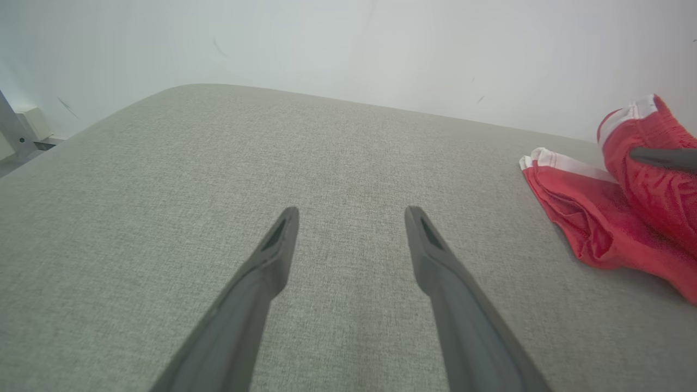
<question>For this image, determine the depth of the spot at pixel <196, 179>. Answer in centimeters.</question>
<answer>approx. 23.4 cm</answer>
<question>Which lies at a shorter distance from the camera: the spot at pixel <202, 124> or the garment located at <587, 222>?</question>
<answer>the garment located at <587, 222></answer>
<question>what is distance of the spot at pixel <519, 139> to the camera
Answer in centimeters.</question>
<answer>approx. 39.1 cm</answer>
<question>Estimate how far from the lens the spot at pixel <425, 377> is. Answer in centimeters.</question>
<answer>approx. 15.0 cm</answer>
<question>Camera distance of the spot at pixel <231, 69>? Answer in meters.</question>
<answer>approx. 0.599 m</answer>
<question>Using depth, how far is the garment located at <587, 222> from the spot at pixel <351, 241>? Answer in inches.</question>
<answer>approx. 7.8 in</answer>
